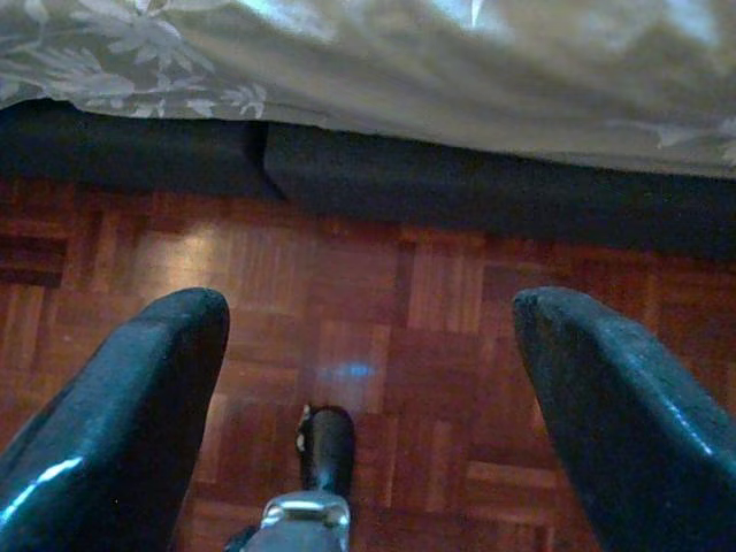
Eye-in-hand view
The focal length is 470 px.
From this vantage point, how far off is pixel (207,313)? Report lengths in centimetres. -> 8.8
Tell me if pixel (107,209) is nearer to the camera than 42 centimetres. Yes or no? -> no
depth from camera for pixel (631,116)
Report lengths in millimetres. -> 351
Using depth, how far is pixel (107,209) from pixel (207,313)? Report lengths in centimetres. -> 75.0
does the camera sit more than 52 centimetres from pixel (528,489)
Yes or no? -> yes
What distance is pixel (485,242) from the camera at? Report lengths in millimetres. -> 698
